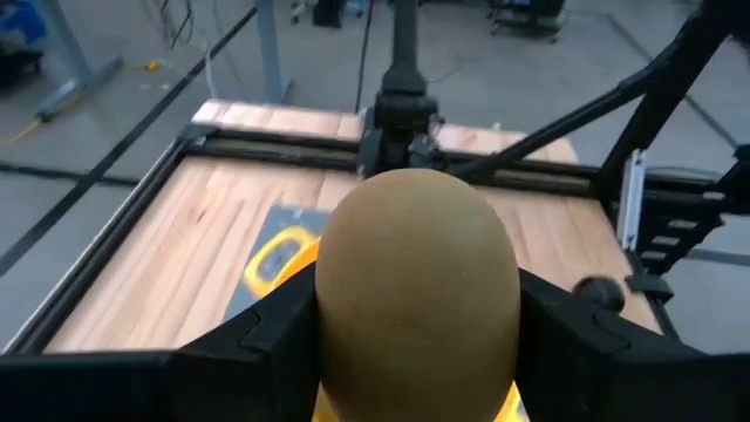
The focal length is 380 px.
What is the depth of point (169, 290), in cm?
46.9
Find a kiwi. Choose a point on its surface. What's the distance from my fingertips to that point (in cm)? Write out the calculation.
Where the fingertips would meet: at (413, 280), depth ~ 11.0 cm
Kiwi: at (418, 291), depth ~ 7.0 cm
Ahead = object depth - fingertip depth = 7.0 - 11.0 = -4.0 cm
Right of the fingertips ~ -0.3 cm
Down from the fingertips ~ -0.5 cm
Straight-line distance = sqrt(ahead**2 + right**2 + down**2) = sqrt((-4.0)**2 + (-0.3)**2 + (-0.5)**2) = 4.0 cm
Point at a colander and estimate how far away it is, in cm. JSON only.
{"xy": [278, 258], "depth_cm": 24.6}
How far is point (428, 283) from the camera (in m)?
0.070
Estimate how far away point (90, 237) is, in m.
1.546
